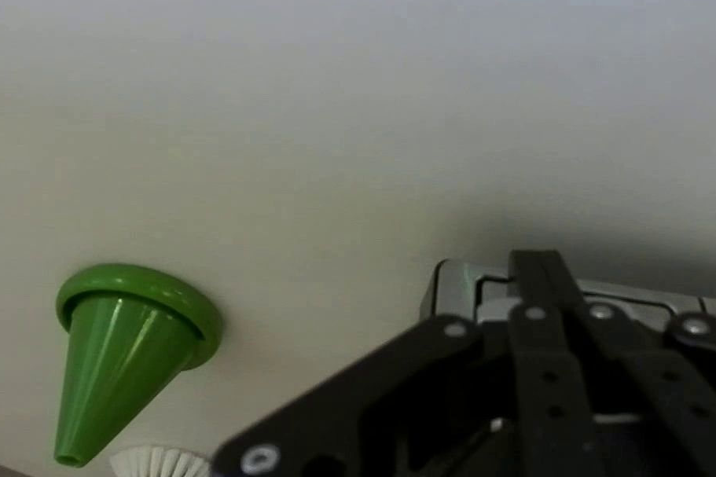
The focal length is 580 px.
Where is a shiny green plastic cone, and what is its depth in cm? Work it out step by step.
Pixel: (129, 347)
Opposite edges: (58, 292), (151, 401)
Apparent span = √((151 − 58)² + (401 − 292)²) = 143 px
Real span ≈ 6.3 cm
Distance = focal length × real span / apparent span = 580 × 6.3 / 143 = 25.6 cm
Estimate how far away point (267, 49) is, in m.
0.168
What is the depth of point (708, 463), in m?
0.076
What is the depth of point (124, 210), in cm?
22.3
